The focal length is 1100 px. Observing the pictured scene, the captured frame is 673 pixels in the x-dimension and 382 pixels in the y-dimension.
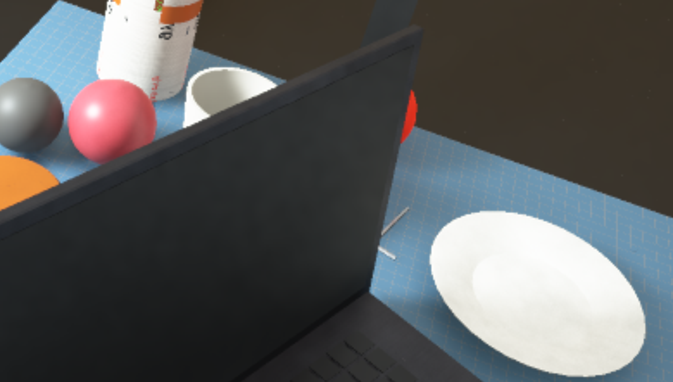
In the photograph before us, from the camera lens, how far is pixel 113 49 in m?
0.889

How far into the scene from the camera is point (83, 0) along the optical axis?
273.8 cm

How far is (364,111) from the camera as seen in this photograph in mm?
674

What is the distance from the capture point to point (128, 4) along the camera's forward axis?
33.76 inches

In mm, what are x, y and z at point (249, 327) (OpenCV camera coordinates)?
(-54, 84, 678)

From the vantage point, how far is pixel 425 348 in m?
0.772

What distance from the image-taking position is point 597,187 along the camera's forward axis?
2732mm

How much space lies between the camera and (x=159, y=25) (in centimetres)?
86.4

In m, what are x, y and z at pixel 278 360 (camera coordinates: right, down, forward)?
(-0.038, 0.111, 0.725)

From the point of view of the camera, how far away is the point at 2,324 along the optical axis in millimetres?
489
